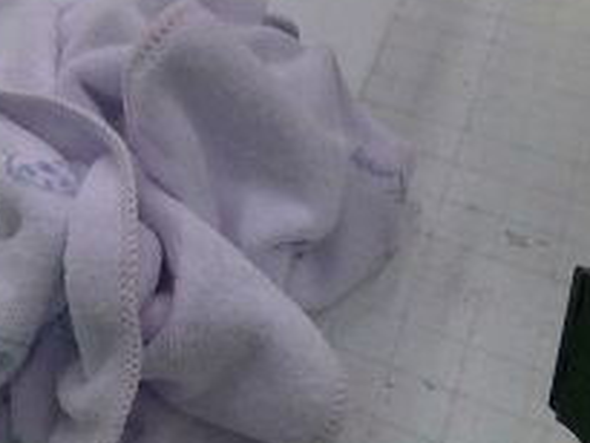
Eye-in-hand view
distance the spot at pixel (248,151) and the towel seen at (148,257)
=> 0.045 metres.
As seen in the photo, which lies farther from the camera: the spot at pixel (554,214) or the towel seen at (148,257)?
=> The spot at pixel (554,214).
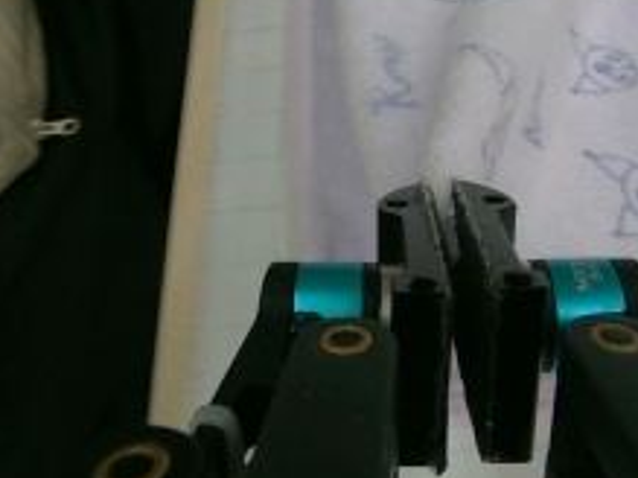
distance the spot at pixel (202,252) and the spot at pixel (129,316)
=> 0.125 metres.
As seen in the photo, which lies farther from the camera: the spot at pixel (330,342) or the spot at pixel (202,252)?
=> The spot at pixel (202,252).
